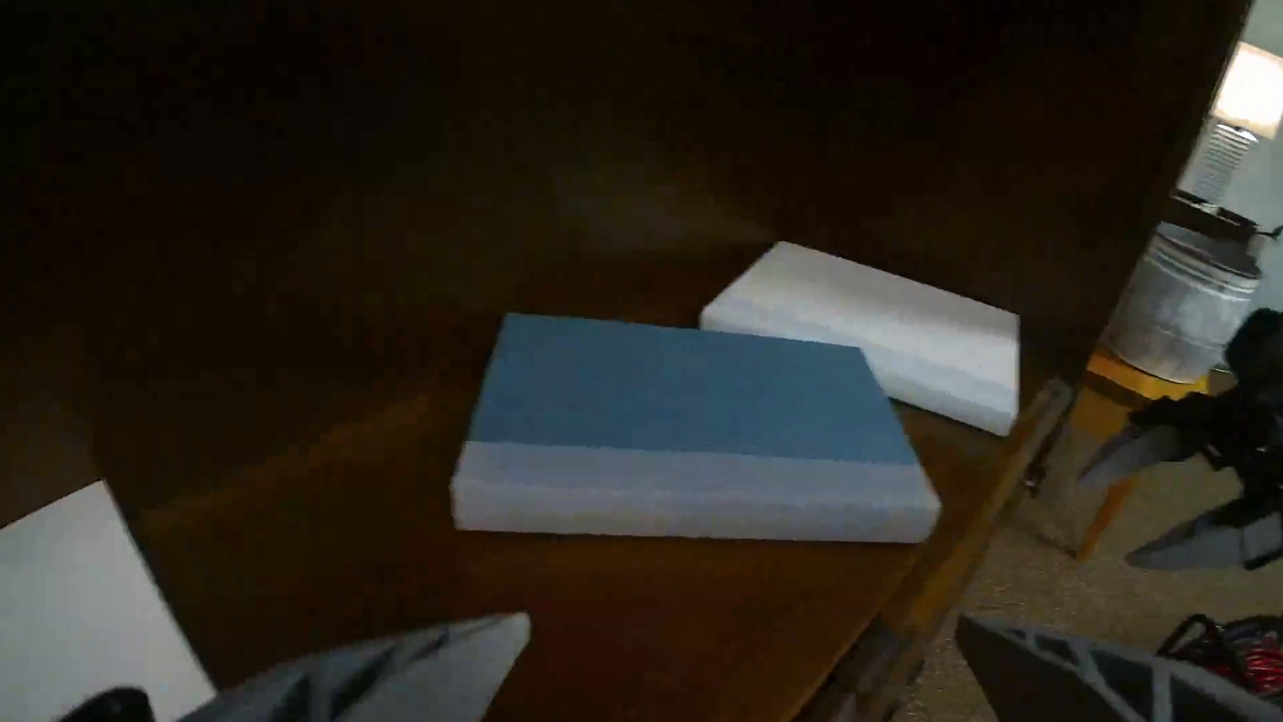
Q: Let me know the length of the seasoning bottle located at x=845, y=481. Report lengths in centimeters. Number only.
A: not in the image
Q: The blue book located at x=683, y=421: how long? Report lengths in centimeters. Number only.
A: 24.0
